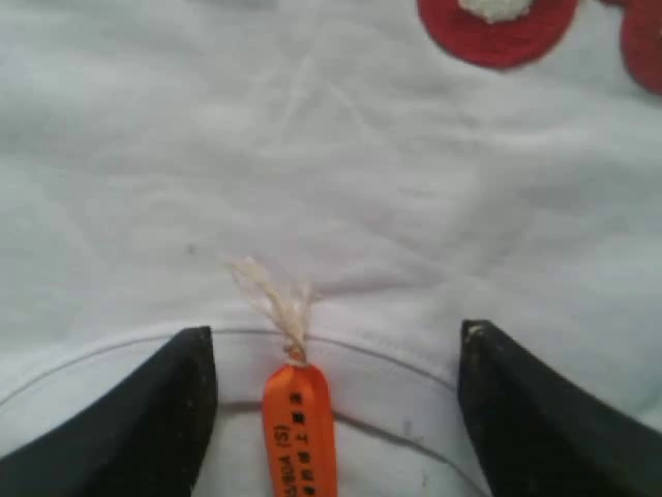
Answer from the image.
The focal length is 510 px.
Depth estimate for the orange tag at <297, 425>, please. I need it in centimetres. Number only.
12.4

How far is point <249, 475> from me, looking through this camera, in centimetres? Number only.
13.2

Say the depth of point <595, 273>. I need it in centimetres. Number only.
12.8

